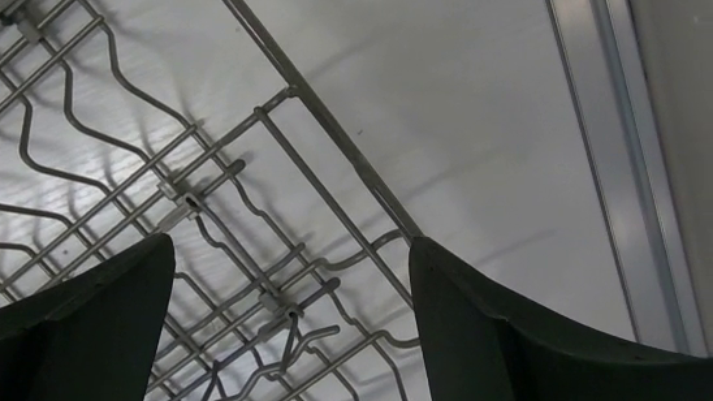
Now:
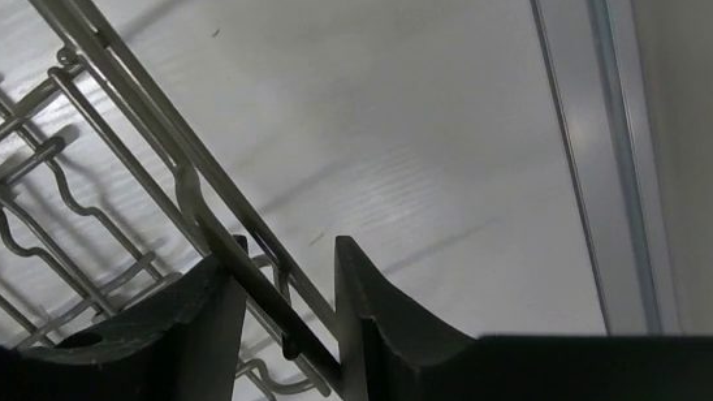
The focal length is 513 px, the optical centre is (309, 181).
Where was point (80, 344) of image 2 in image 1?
on the gripper
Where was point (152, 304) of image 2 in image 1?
on the gripper
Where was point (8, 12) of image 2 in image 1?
[213, 78]
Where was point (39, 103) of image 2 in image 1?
[229, 138]
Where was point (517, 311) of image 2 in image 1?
hidden
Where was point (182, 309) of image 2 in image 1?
on the gripper
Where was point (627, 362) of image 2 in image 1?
on the gripper
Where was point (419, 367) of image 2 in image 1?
on the gripper
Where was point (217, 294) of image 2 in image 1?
on the gripper
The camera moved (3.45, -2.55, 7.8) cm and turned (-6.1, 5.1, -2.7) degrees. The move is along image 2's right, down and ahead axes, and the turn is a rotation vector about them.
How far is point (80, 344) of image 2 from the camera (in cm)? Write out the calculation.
Match in image 1: it moves with the camera, so can't triangulate
Estimated depth: about 7.1 cm
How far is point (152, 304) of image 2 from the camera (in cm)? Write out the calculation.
Match in image 1: it moves with the camera, so can't triangulate
Estimated depth: about 9.2 cm
